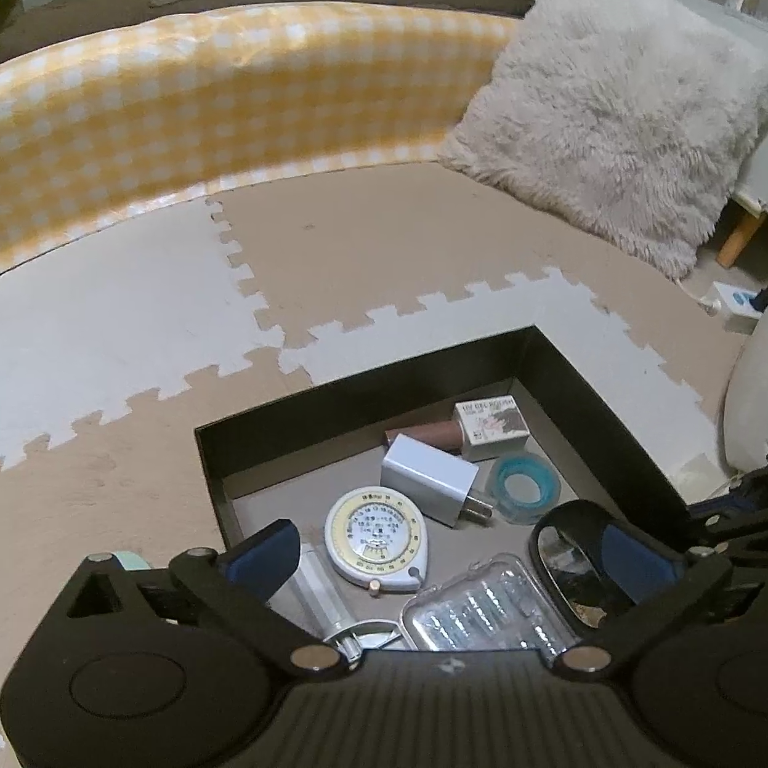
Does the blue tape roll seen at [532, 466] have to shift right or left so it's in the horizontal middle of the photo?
Left.
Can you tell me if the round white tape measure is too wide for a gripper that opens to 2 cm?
Yes.
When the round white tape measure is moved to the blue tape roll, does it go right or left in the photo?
Right.
